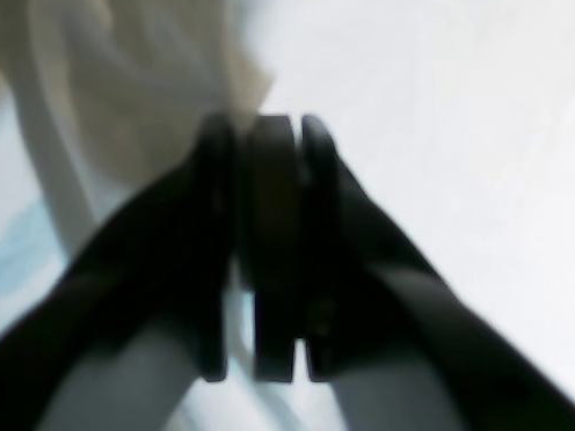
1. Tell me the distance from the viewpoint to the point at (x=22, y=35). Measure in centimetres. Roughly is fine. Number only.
12
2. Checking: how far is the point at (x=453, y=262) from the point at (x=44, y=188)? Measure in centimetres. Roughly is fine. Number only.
17
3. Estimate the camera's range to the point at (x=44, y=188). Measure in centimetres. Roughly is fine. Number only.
13
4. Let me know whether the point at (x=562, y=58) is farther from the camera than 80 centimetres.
no
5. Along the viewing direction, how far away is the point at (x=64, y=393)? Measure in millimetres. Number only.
63
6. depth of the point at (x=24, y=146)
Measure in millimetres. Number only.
124
